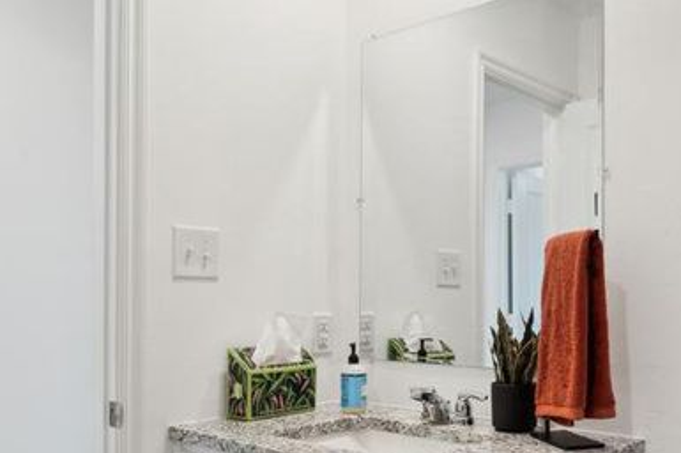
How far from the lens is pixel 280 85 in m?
2.14

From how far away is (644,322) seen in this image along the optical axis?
1539 mm

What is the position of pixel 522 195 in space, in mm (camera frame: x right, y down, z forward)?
(449, -73, 1804)

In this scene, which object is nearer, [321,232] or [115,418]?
[115,418]

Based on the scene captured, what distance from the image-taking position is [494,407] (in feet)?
5.48

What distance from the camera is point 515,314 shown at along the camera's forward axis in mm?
1778

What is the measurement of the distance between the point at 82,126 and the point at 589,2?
1.87m

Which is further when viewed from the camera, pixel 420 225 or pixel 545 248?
pixel 420 225

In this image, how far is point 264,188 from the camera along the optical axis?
2070 mm

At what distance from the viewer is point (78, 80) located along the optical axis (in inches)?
113

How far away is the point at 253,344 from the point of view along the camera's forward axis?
200 cm

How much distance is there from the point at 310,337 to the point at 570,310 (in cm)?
86

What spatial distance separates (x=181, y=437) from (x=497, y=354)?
0.77 meters

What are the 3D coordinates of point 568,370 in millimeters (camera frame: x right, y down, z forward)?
(468, 295, 1464)

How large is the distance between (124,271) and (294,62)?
774mm

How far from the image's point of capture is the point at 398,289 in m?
2.09

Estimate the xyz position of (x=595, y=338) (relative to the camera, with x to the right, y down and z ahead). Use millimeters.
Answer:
(532, 234, 1491)

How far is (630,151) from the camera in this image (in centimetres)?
161

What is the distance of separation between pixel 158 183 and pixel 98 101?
237mm

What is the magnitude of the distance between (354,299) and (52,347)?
1.17m
